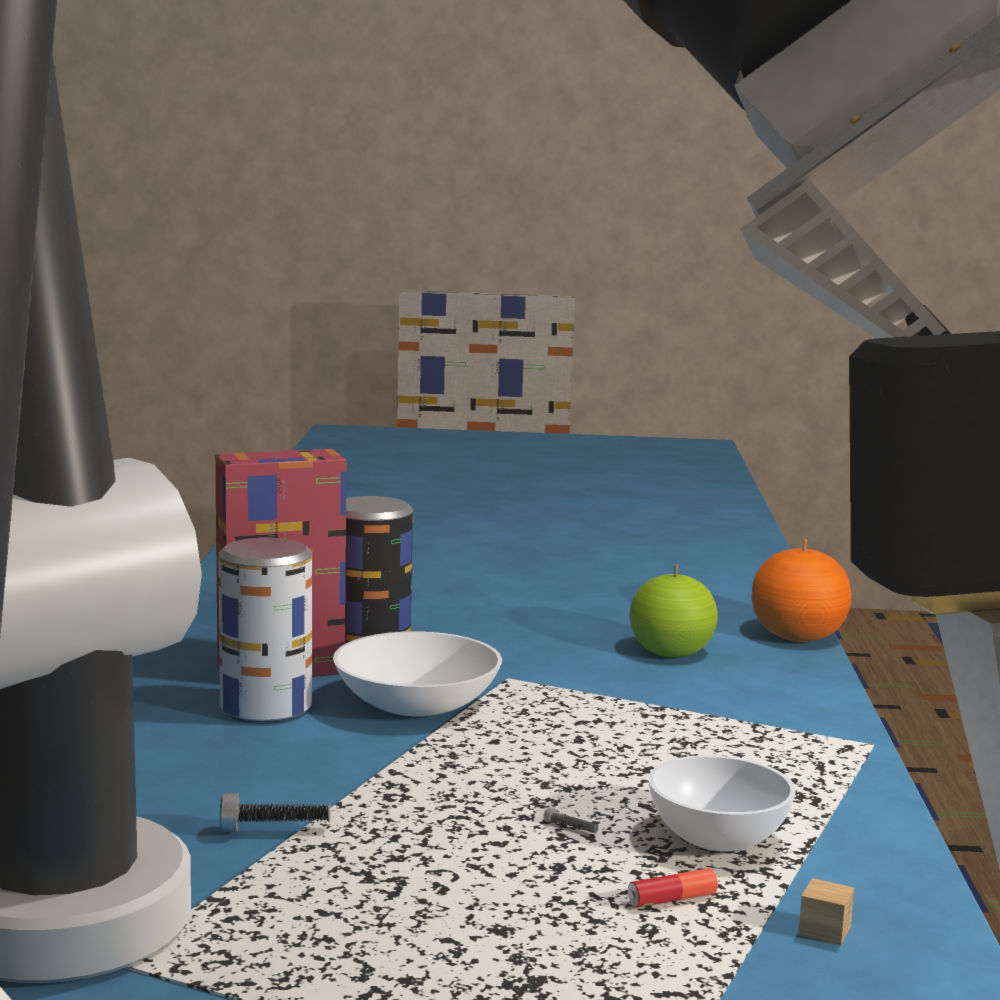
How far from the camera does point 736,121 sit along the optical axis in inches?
155.37

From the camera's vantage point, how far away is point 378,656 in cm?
122.3

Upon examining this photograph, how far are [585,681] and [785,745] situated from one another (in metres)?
0.184

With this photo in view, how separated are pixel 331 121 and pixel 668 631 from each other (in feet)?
9.752

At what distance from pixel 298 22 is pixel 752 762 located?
10.849 feet

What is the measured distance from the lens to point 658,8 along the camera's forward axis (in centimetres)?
51.7

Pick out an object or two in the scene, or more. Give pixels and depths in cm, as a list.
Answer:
- bowl (417,668): 122.7 cm

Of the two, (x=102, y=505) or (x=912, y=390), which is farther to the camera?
(x=102, y=505)

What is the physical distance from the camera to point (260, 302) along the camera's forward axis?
4.121m

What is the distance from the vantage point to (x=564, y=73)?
3945 millimetres

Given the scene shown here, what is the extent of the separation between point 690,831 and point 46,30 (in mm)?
713

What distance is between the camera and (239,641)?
112.7 cm

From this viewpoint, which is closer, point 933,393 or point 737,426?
point 933,393

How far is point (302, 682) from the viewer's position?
1148 mm

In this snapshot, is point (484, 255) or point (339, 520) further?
point (484, 255)

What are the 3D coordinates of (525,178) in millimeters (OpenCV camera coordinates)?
(64, -803, 4009)

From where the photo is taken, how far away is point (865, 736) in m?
1.155

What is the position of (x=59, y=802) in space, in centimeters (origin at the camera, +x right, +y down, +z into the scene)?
(-21.9, 15.1, 79.8)
